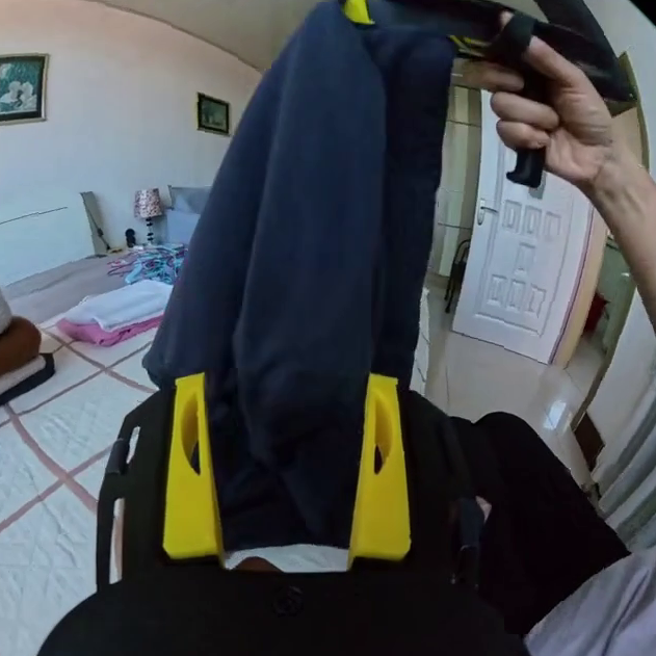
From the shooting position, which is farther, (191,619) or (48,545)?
(48,545)

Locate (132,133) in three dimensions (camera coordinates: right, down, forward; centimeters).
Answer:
(-172.3, -197.3, 207.5)

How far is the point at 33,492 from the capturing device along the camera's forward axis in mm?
193

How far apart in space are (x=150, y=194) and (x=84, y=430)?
2709 millimetres

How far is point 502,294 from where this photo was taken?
2414mm

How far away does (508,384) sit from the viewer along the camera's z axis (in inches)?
78.31

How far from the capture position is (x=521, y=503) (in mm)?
337

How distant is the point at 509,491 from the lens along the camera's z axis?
0.36 meters

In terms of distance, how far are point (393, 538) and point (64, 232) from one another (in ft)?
9.10

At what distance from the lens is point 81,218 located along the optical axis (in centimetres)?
179.6

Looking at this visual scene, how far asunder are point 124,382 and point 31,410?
18.7 cm

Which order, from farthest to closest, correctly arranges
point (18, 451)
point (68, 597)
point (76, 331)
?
point (76, 331), point (18, 451), point (68, 597)

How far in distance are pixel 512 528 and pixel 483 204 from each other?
2591mm

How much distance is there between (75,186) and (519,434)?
3050 millimetres

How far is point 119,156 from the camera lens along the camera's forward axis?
6.636 ft

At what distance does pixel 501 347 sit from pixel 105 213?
12.494 ft

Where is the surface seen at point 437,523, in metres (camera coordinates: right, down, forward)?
(0.031, 0.048, 0.063)

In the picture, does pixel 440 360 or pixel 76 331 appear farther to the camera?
pixel 440 360

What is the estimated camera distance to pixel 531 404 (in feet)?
5.83

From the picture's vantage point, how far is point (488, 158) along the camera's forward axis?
2098 mm

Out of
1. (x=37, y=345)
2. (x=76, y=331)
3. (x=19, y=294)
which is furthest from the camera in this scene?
(x=19, y=294)

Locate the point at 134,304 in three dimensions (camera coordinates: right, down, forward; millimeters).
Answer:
(-483, -77, 637)

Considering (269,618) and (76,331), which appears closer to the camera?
(269,618)
